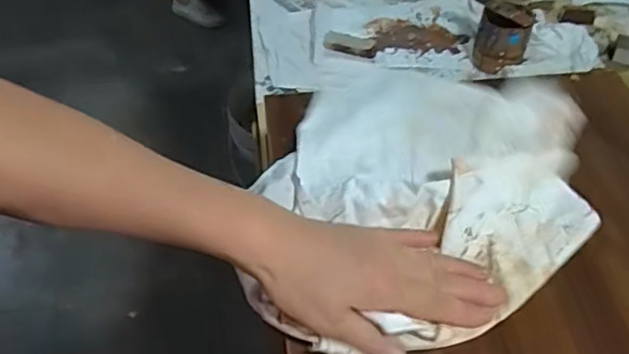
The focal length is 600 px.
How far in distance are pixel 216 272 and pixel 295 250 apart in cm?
116.3

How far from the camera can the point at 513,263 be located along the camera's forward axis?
0.432 m

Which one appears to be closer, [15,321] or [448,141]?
[448,141]

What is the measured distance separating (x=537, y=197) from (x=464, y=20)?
18.08 inches

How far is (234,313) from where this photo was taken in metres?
1.516

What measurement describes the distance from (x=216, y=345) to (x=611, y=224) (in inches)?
47.90

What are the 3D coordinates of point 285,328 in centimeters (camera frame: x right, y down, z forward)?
(-1.8, 9.8, 39.2)

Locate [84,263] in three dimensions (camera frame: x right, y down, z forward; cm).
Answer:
(-54.7, 20.5, 148.8)

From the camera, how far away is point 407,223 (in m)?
0.452

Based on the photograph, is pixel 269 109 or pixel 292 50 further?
pixel 292 50

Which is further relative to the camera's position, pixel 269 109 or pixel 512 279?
pixel 269 109

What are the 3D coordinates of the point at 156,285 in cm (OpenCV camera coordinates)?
(-38.3, 26.3, 150.6)

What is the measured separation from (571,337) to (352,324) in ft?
0.636

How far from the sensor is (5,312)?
1.494 m

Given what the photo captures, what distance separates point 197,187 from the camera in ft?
1.251

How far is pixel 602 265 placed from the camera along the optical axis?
1.485 ft

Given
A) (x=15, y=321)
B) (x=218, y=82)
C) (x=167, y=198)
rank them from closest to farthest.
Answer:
1. (x=167, y=198)
2. (x=15, y=321)
3. (x=218, y=82)

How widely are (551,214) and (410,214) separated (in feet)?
0.362

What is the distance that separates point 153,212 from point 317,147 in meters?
0.172

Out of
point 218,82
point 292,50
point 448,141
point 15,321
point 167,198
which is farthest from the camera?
point 218,82

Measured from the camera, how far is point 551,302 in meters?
0.461

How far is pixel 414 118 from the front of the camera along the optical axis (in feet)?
1.726

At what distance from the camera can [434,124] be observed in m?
0.525
